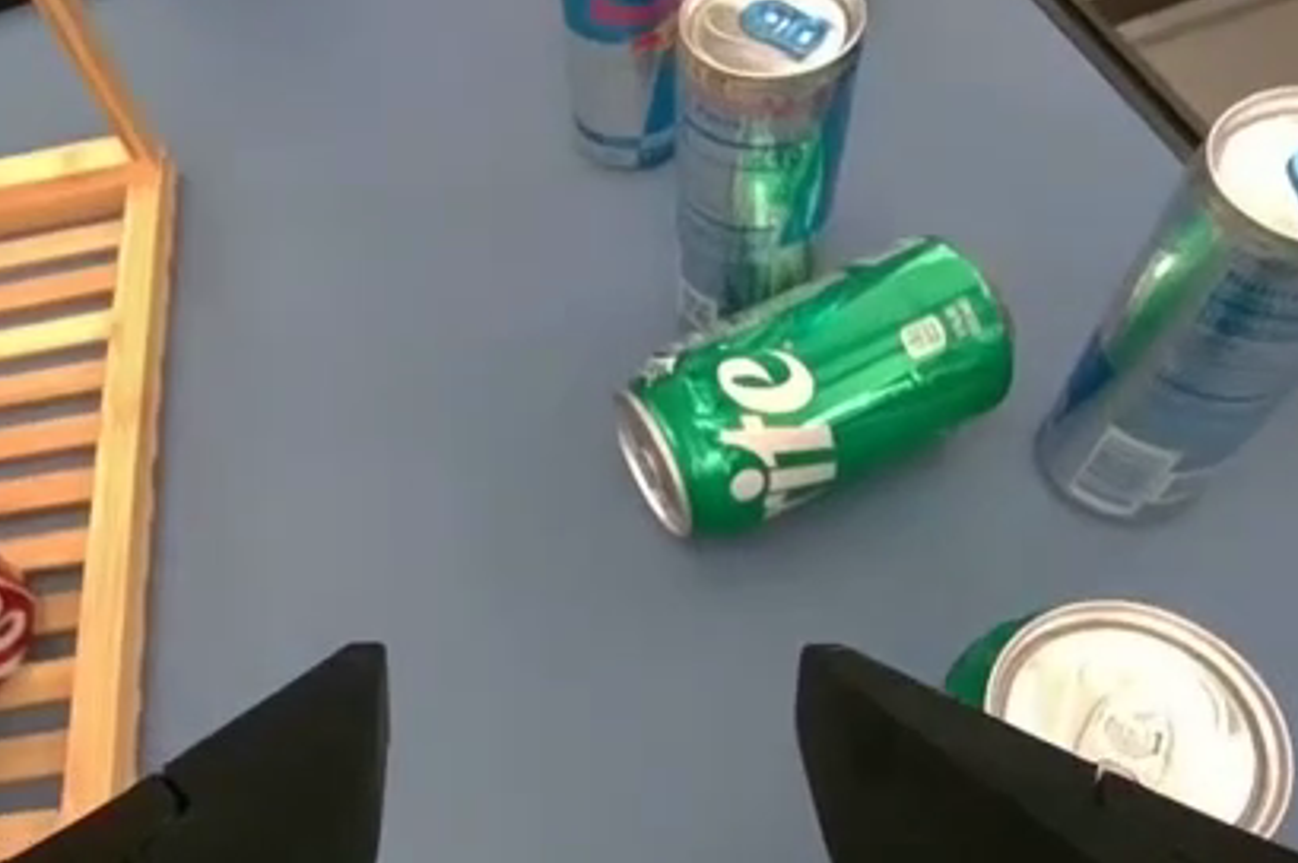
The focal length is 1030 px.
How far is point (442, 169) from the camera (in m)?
0.477
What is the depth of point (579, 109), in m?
0.447
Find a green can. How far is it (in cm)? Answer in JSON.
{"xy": [823, 385], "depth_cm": 31.7}
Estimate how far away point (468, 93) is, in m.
0.500
